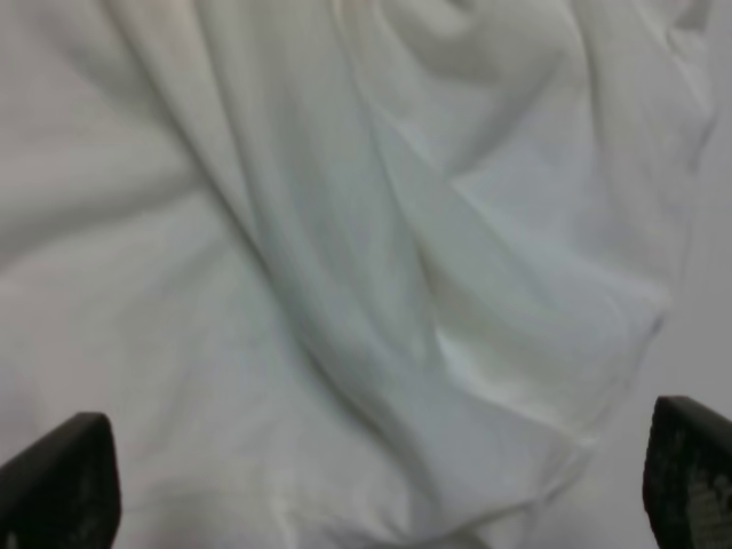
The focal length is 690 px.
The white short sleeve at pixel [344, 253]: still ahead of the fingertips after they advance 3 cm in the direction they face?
yes
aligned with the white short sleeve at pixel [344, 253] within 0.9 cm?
no
